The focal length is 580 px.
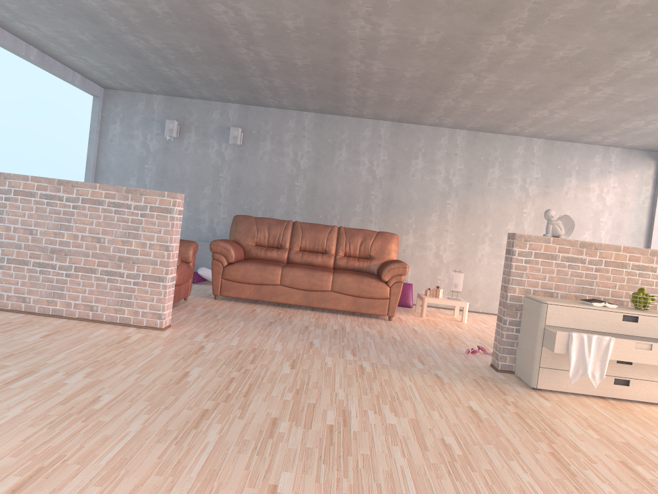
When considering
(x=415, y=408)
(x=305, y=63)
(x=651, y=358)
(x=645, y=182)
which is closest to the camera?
(x=415, y=408)

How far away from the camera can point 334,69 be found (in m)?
5.69

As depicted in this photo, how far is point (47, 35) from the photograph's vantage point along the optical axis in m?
5.67

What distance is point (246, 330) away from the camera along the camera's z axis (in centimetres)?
485

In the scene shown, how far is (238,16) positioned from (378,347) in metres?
2.85

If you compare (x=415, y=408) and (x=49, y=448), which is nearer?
(x=49, y=448)

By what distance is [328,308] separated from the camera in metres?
6.34

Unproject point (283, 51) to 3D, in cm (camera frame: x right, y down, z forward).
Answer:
(-41, -177, 529)

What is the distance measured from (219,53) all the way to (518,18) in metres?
2.91

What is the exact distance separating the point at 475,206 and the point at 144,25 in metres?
4.87

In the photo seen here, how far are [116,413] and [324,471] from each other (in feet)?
3.28

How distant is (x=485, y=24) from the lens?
13.3 feet

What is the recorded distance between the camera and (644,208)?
7960 mm

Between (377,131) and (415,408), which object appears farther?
(377,131)

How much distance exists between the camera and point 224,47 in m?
5.39

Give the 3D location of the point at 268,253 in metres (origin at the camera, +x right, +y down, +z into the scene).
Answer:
(-0.72, 0.08, 6.92)

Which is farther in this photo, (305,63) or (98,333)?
(305,63)

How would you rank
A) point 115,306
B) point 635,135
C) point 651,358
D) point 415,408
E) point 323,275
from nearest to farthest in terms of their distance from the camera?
1. point 415,408
2. point 651,358
3. point 115,306
4. point 323,275
5. point 635,135

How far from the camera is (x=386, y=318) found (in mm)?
6545

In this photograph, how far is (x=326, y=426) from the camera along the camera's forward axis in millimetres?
2756

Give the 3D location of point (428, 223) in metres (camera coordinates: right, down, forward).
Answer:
(1.37, -0.32, 8.03)

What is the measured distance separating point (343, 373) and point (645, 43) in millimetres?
3102

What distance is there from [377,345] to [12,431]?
3105 millimetres
